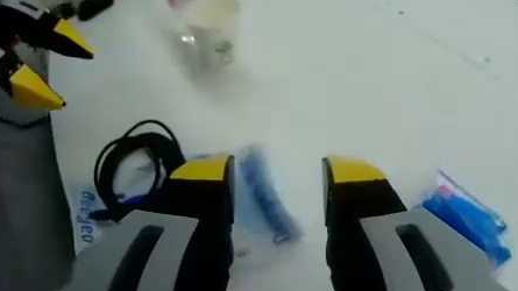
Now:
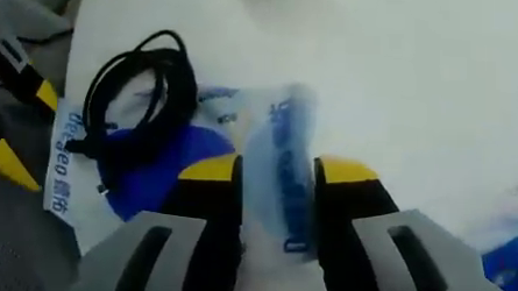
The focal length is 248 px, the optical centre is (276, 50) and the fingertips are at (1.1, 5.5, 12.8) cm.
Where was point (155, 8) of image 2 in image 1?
[123, 98]
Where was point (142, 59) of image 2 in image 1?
[131, 142]
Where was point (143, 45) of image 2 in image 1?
[130, 133]
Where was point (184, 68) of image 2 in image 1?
[173, 145]
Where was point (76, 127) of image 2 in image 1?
[91, 202]
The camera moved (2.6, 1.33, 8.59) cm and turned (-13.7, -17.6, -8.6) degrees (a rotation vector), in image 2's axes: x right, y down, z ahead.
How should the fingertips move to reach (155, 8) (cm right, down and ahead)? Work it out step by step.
In image 1: (123, 98)
Lens distortion: too large to triangulate
Depth ≈ 24.2 cm
Right of the camera ≈ -13.0 cm
Down from the camera ≈ -4.5 cm
From the fingertips = (right, down, depth) - fingertips = (-13.0, -4.5, 24.2) - (1.1, 5.5, 12.8) = (-14.1, -10.0, 11.4) cm
Would the fingertips close on that exact spot? no
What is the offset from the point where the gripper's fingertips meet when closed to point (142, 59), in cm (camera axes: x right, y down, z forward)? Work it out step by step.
In image 1: (131, 142)
Lens distortion: too large to triangulate
Depth ≈ 18.8 cm
Right of the camera ≈ -11.3 cm
Down from the camera ≈ 0.8 cm
From the fingertips = (right, down, depth) - fingertips = (-11.3, 0.8, 18.8) - (1.1, 5.5, 12.8) = (-12.4, -4.7, 6.0) cm
Would the fingertips close on that exact spot? no
